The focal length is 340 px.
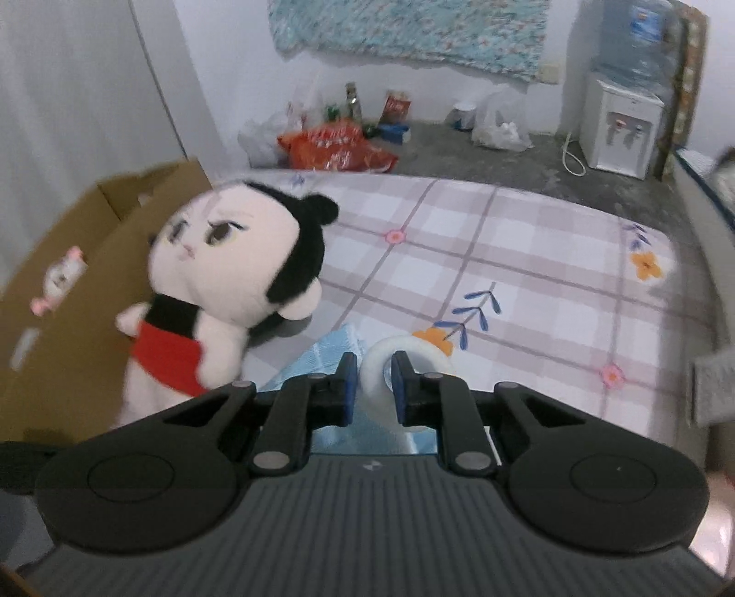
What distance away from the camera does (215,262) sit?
0.702 ft

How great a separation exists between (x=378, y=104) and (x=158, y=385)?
1.62 meters

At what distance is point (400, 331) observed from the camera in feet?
0.89

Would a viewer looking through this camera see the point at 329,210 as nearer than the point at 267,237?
No

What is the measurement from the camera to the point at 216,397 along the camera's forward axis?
8.2 cm

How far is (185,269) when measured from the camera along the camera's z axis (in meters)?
0.22

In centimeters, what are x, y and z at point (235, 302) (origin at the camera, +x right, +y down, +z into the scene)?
(-9.3, 1.4, 21.8)

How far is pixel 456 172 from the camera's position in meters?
1.17

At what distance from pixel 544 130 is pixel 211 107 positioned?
4.692 feet

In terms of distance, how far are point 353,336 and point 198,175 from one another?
0.24m

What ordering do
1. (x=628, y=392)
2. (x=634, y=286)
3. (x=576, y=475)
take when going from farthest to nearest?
(x=634, y=286), (x=628, y=392), (x=576, y=475)

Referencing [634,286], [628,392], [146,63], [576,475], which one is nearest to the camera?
[576,475]

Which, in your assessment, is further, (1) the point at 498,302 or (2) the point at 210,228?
(1) the point at 498,302

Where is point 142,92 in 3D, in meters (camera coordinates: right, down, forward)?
(-0.987, -0.812, 1.053)

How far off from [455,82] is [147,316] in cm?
151.0

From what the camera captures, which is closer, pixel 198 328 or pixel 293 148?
pixel 198 328

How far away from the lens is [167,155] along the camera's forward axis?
1283 millimetres

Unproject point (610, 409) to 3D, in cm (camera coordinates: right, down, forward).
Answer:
(17.0, 9.2, 19.3)

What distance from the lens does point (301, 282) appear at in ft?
0.79

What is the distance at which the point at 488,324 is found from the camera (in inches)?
10.30

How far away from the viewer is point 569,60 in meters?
1.02

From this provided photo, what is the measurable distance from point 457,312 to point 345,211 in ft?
0.60

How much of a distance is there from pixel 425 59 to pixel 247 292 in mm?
1468
